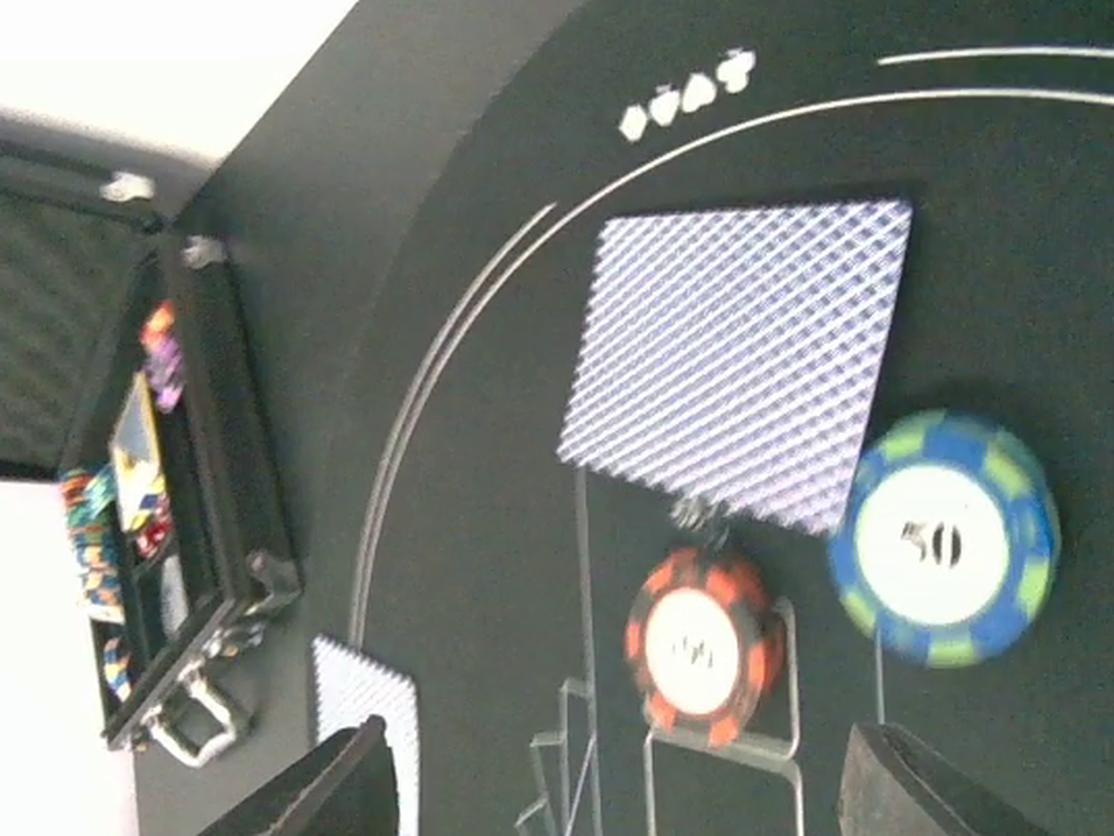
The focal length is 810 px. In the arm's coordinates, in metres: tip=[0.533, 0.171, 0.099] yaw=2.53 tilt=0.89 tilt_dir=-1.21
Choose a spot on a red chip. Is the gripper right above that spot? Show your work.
Red chip: pixel (705, 642)
Where the gripper would land: (933, 659)
Error right in the image ≈ -0.047 m
Error up in the image ≈ -0.002 m
Image right, in the arm's axes = (cos(yaw), sin(yaw)) = (cos(2.53), sin(2.53)) = (-0.819, 0.574)
Image up, in the arm's axes = (-sin(yaw), cos(yaw)) = (-0.574, -0.819)
Move = error right × image right + error up × image up = -0.047 × (-0.819, 0.574) + (-0.002) × (-0.574, -0.819) = (0.040, -0.025) m
New position = tip + move = (0.533, 0.171) + (0.040, -0.025) = (0.573, 0.146) m
Length of the move = √(0.040² + (-0.025)²) = 0.047 m
Lined up (within 0.02 m)? 0.047 ≥ 0.02, so no
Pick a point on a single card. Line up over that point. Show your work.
Single card: pixel (740, 359)
Where the gripper would land: (933, 659)
Error right in the image ≈ -0.040 m
Error up in the image ≈ 0.060 m
Image right, in the arm's axes = (cos(yaw), sin(yaw)) = (cos(2.53), sin(2.53)) = (-0.819, 0.574)
Image up, in the arm's axes = (-sin(yaw), cos(yaw)) = (-0.574, -0.819)
Move = error right × image right + error up × image up = -0.040 × (-0.819, 0.574) + 0.060 × (-0.574, -0.819) = (-0.002, -0.072) m
New position = tip + move = (0.533, 0.171) + (-0.002, -0.072) = (0.531, 0.099) m
Length of the move = √((-0.002)² + (-0.072)²) = 0.072 m
Lined up before the move (within 0.02 m)? 0.072 ≥ 0.02, so no
